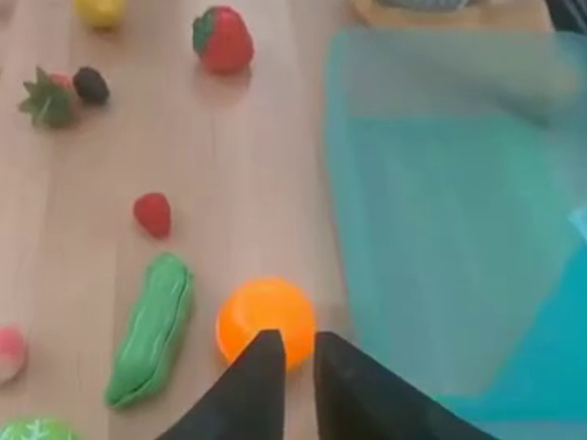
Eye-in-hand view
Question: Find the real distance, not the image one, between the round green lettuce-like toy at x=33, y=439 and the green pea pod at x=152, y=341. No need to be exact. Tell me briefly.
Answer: Straight line: 3 in.

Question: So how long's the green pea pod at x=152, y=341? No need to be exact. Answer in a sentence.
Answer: That's around 3 in.

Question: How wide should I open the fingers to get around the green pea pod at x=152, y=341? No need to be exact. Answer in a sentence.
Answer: My estimate is 1 in.

